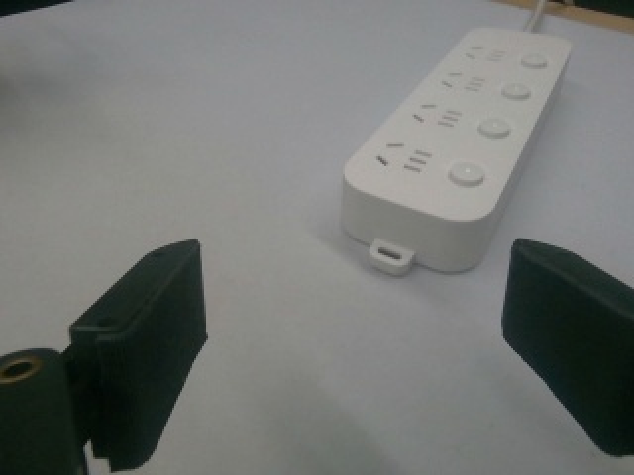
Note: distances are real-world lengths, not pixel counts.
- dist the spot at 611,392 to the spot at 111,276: 0.186 m
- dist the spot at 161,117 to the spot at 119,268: 0.139 m
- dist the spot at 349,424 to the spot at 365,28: 0.357 m
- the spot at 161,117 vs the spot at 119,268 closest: the spot at 119,268
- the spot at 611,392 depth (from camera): 0.071 m
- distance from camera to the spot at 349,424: 0.143 m
